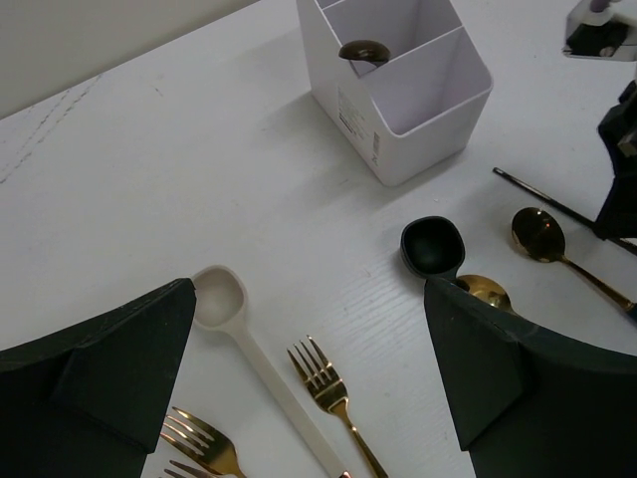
Camera-to-point (293, 136) range in cm? Round it.
Answer: 37
Which one is more distant from the lens: point (132, 38) or point (2, 317)?
Answer: point (132, 38)
How far is point (293, 136) located from point (468, 119) in cm? Round it.
Answer: 16
Say the depth of point (41, 48). Measure in cm. Round it.
Answer: 39
